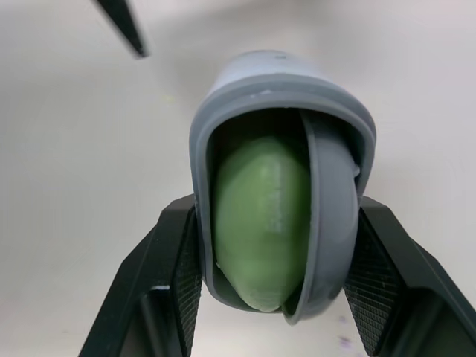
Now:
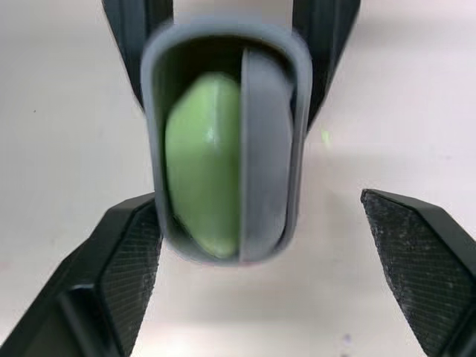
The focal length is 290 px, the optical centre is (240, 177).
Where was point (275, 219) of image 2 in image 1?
moved
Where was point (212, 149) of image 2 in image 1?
moved
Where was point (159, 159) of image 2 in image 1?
moved
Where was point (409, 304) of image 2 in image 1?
on the gripper
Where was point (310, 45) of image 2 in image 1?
moved
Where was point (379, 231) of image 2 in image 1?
on the gripper
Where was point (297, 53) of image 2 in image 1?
moved
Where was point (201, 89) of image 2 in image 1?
moved
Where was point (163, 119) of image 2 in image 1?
moved
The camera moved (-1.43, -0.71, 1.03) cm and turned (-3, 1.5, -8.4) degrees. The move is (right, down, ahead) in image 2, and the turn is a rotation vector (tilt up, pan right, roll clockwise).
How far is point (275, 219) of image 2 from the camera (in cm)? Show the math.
Same point in image 1: it moved, so can't triangulate
Depth by eye ~ 7.3 cm
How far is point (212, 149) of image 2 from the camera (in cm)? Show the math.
Same point in image 1: it moved, so can't triangulate
Depth by eye ~ 6.6 cm
